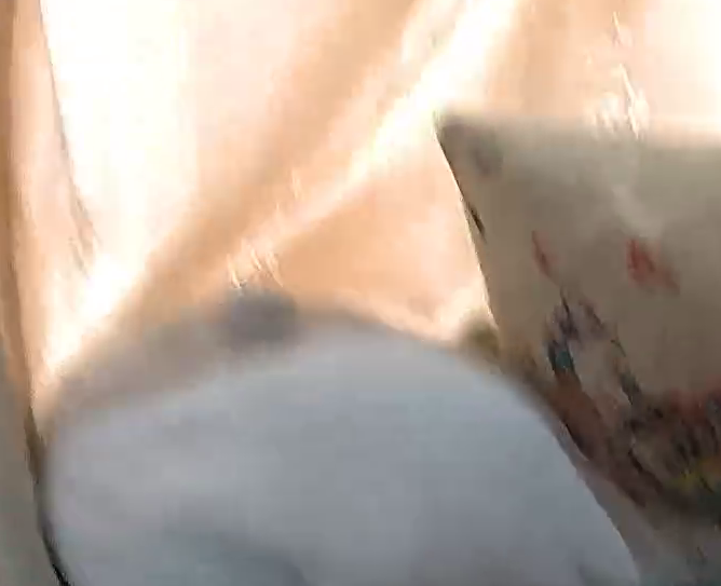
[request] How long would a straight line from the spot at 490,122 to the spot at 110,148 be, in millimetres?
[reply] ~212 mm
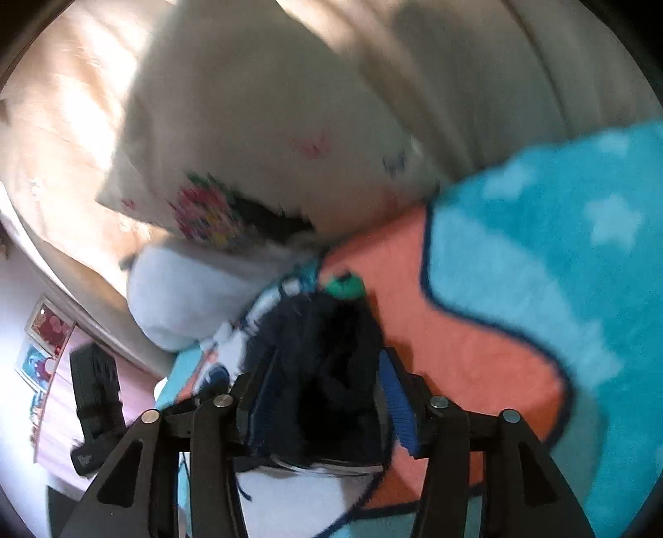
[request] How long would a straight line from the spot at 265,151 to the spot at 311,113 be, in millimetres?
[reply] ~46 mm
